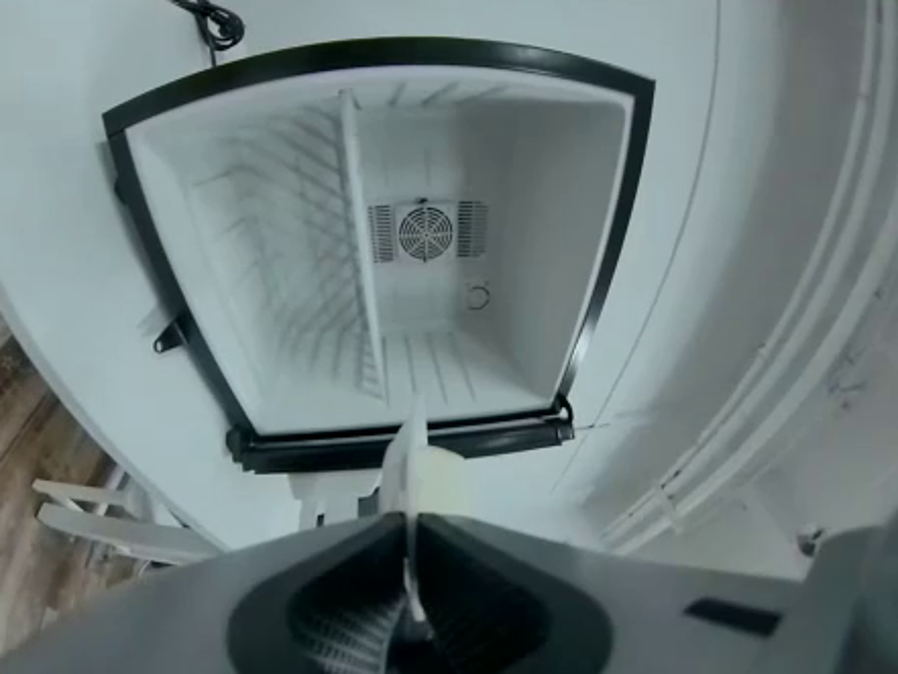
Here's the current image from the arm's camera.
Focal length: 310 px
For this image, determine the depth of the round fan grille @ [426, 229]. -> 43.6cm.
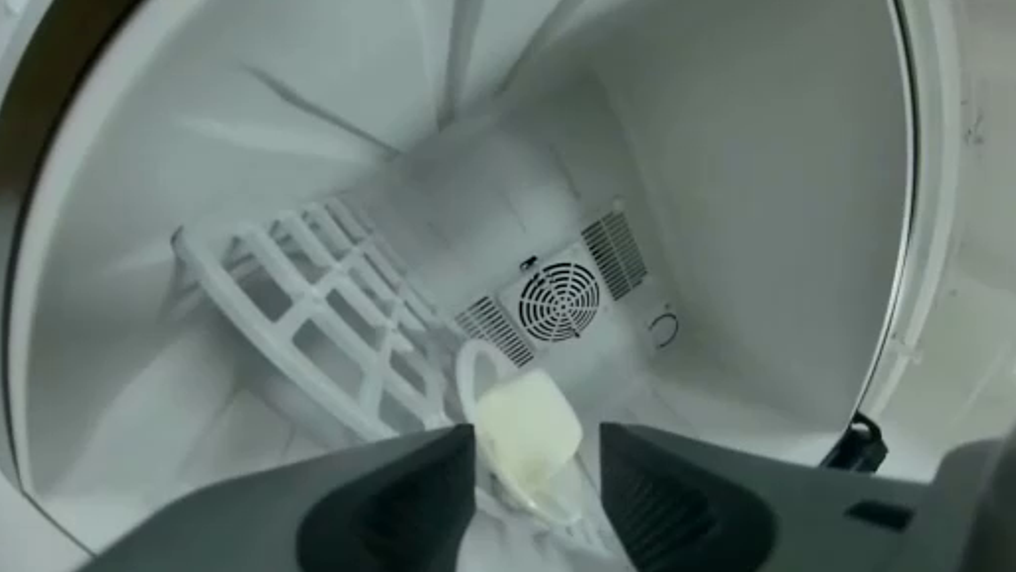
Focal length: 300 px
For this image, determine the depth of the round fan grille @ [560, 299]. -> 27.5cm.
